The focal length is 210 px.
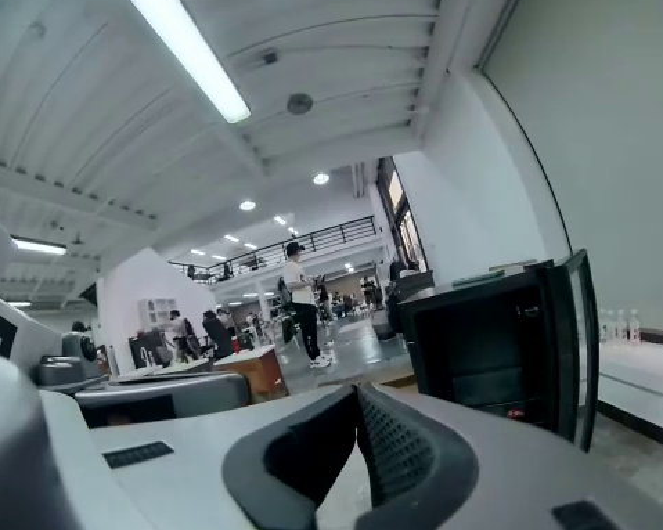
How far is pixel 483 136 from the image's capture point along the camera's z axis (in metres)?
1.348

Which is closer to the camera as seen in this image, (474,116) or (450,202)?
(474,116)

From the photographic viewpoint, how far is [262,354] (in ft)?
7.015

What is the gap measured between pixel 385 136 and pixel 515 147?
183.3 cm

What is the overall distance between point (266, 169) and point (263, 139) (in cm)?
47.8

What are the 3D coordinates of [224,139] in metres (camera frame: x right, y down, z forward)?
(-1.103, -1.288, 1.901)

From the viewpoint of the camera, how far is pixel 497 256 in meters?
1.564

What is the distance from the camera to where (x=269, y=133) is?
2.211 metres

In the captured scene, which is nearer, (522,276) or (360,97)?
(522,276)

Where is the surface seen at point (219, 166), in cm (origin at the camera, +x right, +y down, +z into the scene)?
(-140.8, -122.9, 238.9)

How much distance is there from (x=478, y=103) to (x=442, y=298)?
6.100 feet

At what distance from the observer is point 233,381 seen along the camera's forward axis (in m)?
0.115

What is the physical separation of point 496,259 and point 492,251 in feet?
0.301

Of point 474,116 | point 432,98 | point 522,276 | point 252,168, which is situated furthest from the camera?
point 252,168

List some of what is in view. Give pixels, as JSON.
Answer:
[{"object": "fridge", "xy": [490, 352]}]

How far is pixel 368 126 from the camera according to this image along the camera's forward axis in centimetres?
249.8

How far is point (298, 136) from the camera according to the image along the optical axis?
239.7 cm

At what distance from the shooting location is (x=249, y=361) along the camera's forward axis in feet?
6.767
